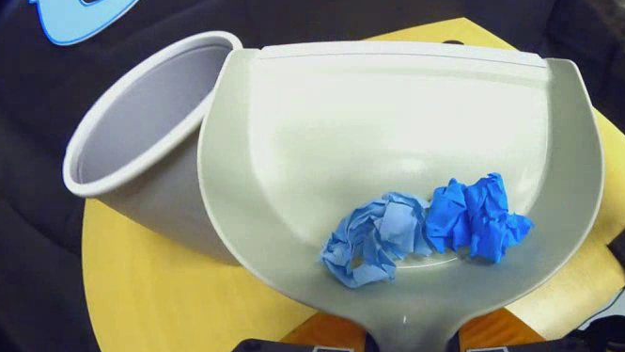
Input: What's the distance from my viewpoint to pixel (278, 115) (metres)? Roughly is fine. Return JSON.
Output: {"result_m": 0.16}
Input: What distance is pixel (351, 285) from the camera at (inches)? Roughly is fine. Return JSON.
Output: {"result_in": 5}
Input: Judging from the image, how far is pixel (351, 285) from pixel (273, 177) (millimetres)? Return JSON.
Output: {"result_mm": 71}
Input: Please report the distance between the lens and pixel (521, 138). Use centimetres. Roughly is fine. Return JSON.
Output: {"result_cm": 13}
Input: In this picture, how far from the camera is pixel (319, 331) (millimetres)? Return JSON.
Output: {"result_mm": 106}
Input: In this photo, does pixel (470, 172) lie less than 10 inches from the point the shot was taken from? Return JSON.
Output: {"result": true}
